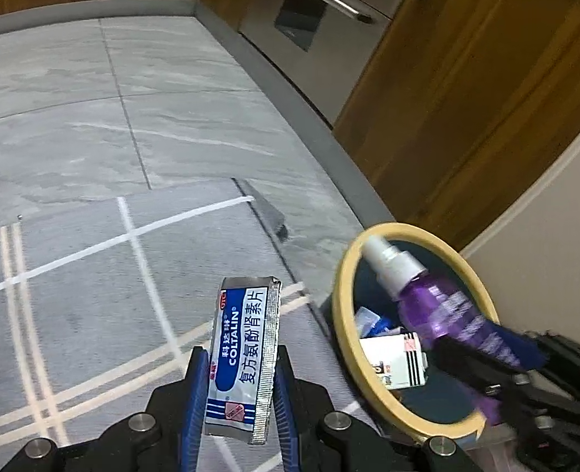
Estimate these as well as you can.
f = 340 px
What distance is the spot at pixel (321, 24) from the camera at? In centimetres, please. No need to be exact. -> Around 74 centimetres
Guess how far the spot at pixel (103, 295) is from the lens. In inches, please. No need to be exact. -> Around 10 inches
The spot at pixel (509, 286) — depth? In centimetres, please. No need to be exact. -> Around 40 centimetres
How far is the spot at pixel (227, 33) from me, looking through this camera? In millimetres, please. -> Around 1124 millimetres
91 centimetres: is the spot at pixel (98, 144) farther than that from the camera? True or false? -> False
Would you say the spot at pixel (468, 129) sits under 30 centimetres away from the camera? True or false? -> False
